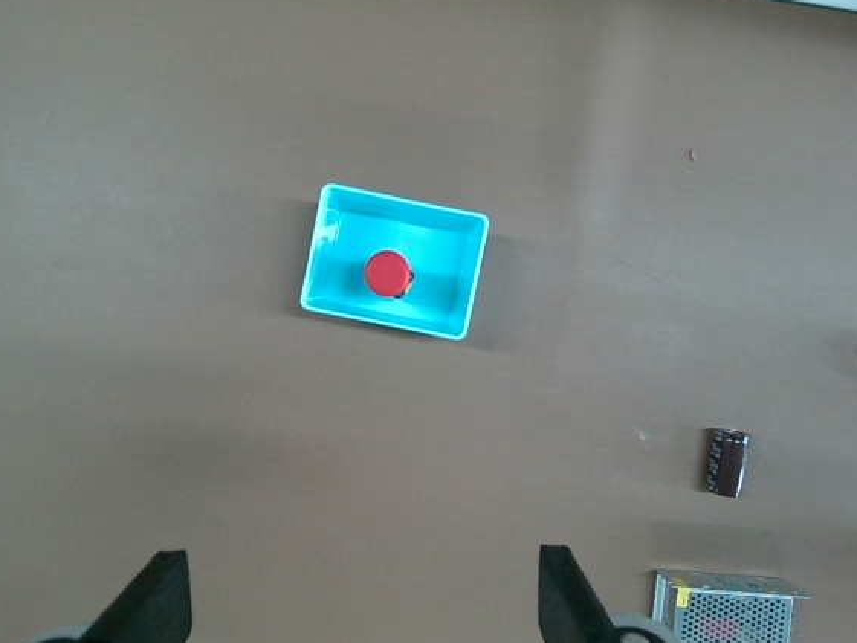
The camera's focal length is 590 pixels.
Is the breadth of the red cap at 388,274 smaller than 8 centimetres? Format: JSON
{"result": true}
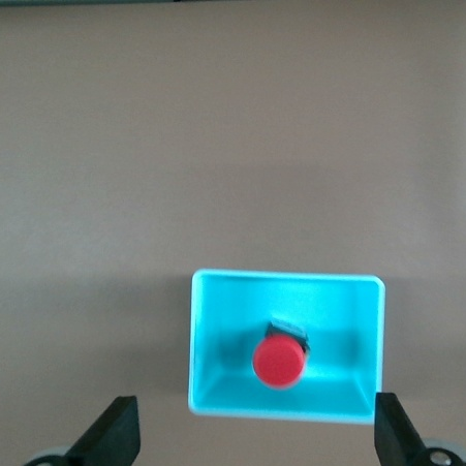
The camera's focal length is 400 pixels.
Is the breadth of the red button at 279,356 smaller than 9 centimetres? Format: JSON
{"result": true}
